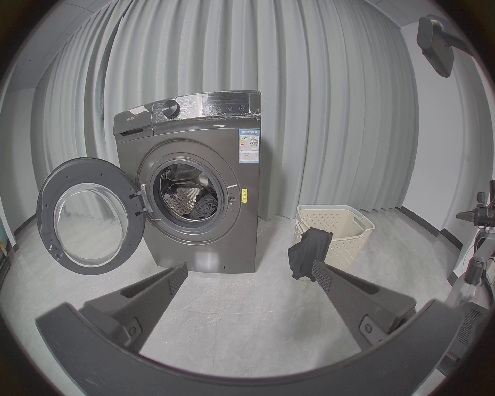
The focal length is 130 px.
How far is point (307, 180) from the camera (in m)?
1.099
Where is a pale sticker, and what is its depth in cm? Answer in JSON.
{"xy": [248, 136], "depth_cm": 41.2}
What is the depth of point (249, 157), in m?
0.439
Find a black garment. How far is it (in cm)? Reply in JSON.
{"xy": [313, 246], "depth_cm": 47.2}
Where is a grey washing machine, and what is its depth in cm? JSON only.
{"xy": [186, 182], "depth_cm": 78.5}
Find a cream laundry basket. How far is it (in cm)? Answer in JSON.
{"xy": [351, 229], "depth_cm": 66.2}
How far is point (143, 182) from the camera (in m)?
0.476
